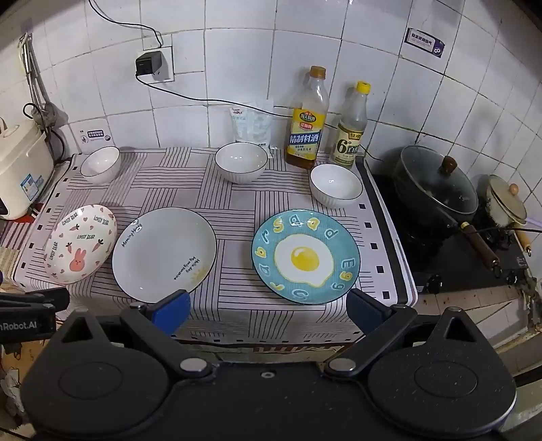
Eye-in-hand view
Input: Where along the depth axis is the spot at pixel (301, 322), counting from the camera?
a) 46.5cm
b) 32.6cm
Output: a)
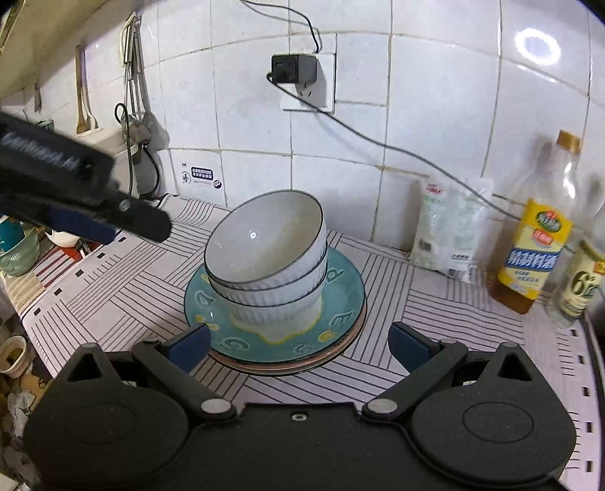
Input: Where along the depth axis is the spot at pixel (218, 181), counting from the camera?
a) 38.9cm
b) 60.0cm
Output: b)
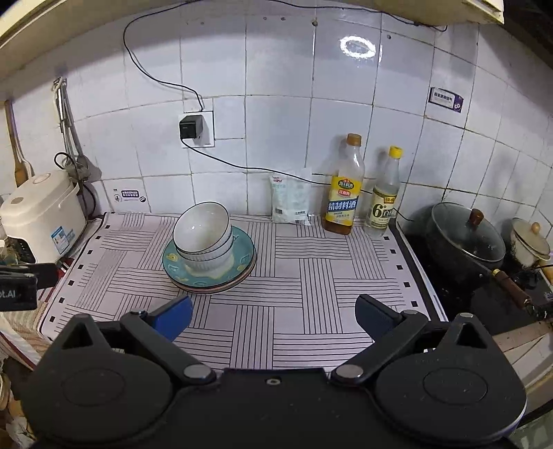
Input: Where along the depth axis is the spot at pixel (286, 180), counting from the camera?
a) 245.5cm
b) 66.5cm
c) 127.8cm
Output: b)
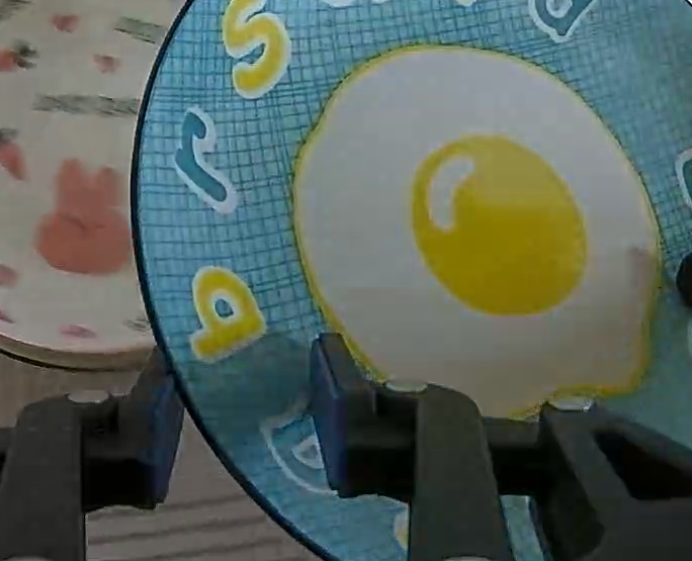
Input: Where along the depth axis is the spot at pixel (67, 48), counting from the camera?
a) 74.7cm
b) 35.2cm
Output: b)
